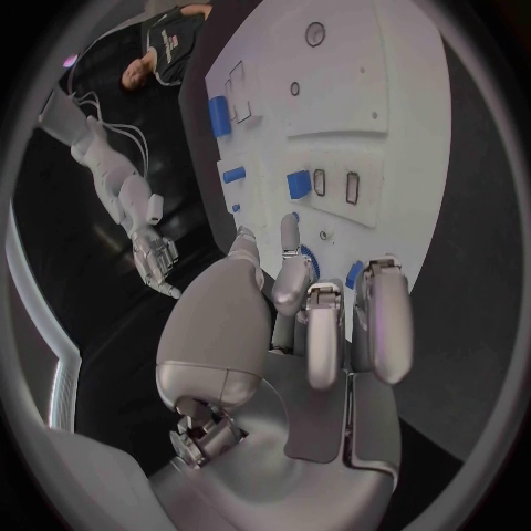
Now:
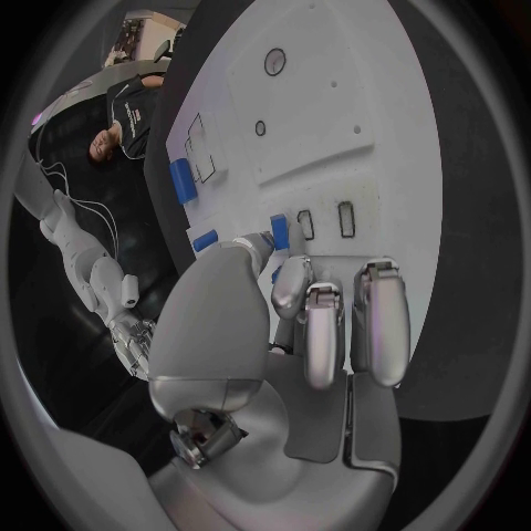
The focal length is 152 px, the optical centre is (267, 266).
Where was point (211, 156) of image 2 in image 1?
[249, 101]
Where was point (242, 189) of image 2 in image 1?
[272, 137]
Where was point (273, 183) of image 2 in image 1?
[299, 139]
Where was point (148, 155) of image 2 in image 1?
[186, 84]
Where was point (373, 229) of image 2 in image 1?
[373, 203]
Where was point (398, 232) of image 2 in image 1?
[395, 215]
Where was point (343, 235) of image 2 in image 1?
[347, 200]
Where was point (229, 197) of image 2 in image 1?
[260, 141]
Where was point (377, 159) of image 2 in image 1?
[389, 147]
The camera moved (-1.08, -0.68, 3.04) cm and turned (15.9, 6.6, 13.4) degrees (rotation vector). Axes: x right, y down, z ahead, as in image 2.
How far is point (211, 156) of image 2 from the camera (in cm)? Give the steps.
Match in image 1: (249, 101)
Lens distortion: too large to triangulate
Estimated depth ≈ 15.2 cm
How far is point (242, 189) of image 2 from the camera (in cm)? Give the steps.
Match in image 1: (272, 137)
Lens distortion: too large to triangulate
Estimated depth ≈ 16.7 cm
